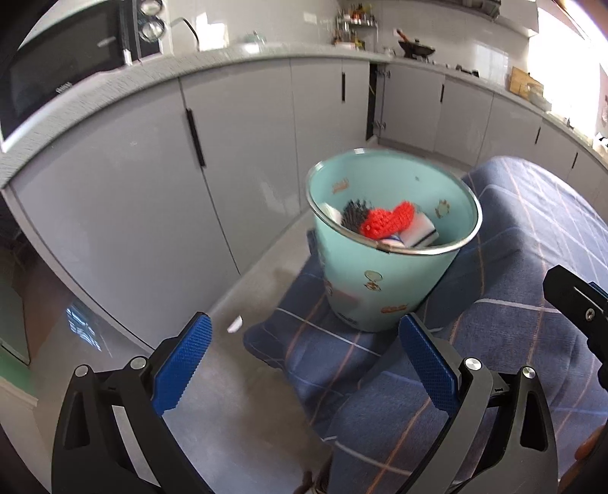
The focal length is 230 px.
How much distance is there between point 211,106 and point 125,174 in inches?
9.72

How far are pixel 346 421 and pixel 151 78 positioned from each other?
0.58m

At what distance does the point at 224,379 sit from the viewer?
0.62m

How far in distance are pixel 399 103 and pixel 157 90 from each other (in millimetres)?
1701

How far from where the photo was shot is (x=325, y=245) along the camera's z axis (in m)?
0.26

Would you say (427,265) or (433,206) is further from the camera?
(433,206)

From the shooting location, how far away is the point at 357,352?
0.34 meters

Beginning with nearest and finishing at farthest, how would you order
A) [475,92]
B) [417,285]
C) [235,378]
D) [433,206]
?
[417,285]
[433,206]
[235,378]
[475,92]

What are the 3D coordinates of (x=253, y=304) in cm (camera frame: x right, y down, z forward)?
(-17.8, 19.1, 80.2)

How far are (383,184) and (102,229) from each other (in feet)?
1.74

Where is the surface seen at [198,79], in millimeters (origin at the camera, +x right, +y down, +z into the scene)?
(-227, -367, 369)

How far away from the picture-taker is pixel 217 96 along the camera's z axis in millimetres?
433

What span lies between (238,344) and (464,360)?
0.75 m

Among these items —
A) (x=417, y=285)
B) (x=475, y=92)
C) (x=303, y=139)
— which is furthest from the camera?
(x=475, y=92)

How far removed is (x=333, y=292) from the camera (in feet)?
1.07

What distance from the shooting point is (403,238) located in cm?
31.9

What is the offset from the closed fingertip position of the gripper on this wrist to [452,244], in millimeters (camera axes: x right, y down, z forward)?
(135, -40, 53)

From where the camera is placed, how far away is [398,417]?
0.519 feet

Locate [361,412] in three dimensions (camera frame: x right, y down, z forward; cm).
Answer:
(5.6, 15.7, 18.3)

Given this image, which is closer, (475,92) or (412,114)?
(475,92)

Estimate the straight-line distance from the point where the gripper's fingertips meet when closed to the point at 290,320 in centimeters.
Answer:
27.5

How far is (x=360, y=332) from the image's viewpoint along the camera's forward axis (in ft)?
1.19

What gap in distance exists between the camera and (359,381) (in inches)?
12.36

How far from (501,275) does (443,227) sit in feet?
0.52

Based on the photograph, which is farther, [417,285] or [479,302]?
[417,285]

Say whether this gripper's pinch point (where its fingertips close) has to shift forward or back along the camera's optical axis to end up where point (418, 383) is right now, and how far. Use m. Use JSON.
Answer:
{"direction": "forward", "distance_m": 0.048}

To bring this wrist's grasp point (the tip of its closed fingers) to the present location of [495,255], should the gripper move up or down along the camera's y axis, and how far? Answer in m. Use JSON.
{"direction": "up", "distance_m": 0.030}
